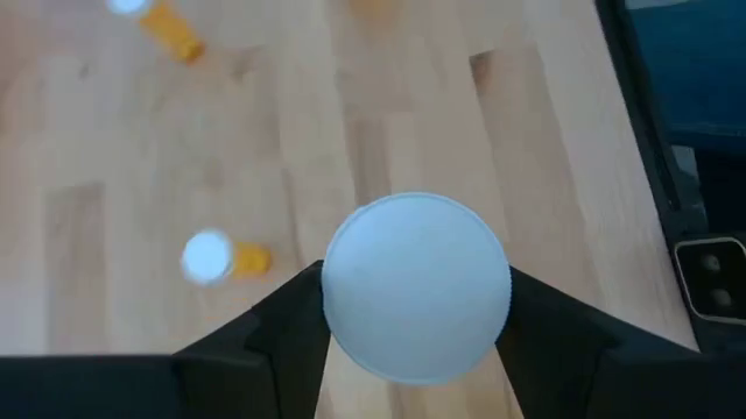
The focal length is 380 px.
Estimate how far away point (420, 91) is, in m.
0.26
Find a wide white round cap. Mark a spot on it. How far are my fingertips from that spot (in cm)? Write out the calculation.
Where the fingertips would meet: at (411, 279), depth ≈ 11.0 cm
Wide white round cap: at (415, 274), depth ≈ 8.8 cm
Ahead = object depth − fingertip depth = 8.8 − 11.0 = -2.2 cm
Right of the fingertips ≈ -0.1 cm
Down from the fingertips ≈ -0.5 cm
Total distance = √(ahead² + right² + down²) = √((-2.2)² + (-0.1)² + (-0.5)²) = 2.3 cm
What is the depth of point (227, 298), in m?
0.25
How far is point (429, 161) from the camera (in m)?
0.25
